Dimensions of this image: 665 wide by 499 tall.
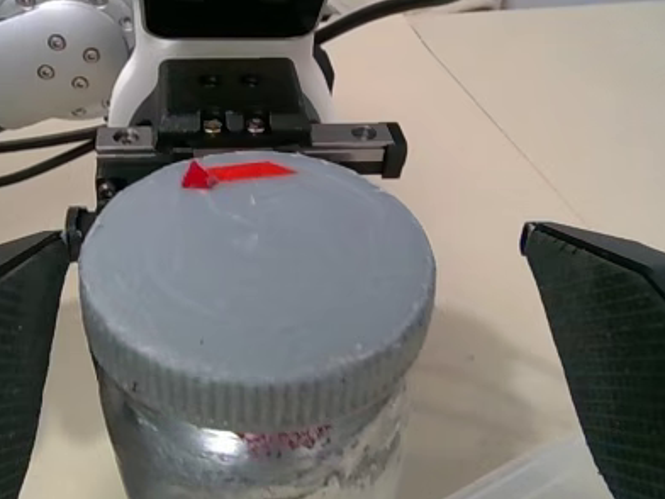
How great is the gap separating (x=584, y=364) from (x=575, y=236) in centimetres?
1.7

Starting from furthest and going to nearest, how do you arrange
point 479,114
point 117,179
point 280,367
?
point 479,114, point 117,179, point 280,367

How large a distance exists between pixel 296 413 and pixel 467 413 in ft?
0.91

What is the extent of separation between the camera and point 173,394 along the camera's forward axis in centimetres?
7.7

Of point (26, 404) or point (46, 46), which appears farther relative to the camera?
point (46, 46)

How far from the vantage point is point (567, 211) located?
474 millimetres

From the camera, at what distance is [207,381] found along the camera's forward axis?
0.245ft

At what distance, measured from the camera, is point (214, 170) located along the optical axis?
0.338 feet

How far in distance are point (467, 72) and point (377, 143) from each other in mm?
477

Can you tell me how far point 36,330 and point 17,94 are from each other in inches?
6.91

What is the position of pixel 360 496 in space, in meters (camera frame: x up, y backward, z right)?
(-0.035, -0.099, 0.004)

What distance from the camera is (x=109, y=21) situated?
0.22 m

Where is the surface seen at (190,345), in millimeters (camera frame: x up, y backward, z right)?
(-11, -77, -16)

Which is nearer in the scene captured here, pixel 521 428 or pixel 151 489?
pixel 151 489

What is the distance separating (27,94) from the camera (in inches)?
8.92

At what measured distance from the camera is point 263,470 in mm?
85

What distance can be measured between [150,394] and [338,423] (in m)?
0.02

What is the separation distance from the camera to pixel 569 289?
3.79 inches

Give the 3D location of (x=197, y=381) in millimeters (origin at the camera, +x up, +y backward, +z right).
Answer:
(-15, -75, -15)

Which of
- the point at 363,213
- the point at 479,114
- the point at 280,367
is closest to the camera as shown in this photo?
the point at 280,367

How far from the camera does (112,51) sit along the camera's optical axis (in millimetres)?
221

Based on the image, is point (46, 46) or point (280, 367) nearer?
point (280, 367)
